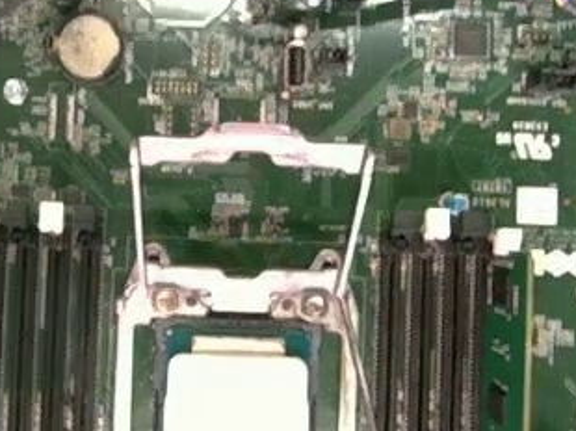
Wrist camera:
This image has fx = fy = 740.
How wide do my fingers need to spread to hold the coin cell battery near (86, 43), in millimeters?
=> 22mm.
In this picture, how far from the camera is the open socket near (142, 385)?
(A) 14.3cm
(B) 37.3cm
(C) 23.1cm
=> C
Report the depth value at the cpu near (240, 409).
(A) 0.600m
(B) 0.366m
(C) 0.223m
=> C
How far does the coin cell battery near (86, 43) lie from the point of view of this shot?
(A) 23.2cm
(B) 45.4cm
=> A
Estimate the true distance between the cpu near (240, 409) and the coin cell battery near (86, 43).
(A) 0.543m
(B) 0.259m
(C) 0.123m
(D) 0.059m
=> C
